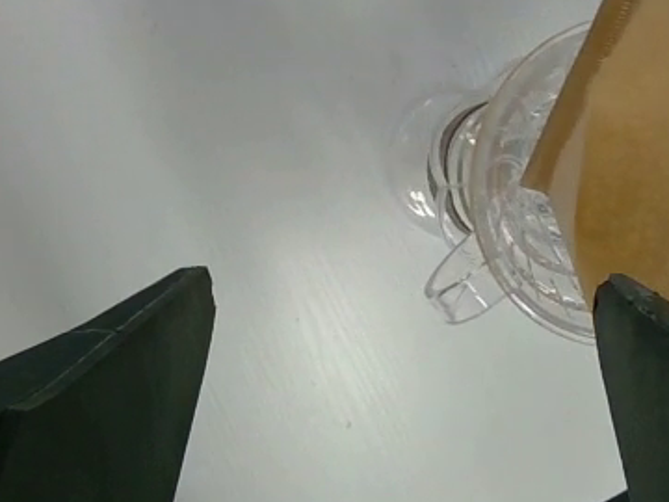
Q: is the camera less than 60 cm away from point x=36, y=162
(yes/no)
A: yes
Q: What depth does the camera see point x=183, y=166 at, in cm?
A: 41.2 cm, roughly.
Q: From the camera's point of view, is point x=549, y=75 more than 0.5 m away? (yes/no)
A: no
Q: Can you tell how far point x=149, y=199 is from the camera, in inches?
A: Depth: 16.3 in.
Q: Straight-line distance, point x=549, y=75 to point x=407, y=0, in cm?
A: That's roughly 21.8 cm.
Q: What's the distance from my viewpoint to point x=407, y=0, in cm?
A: Roughly 41.1 cm from the viewpoint.
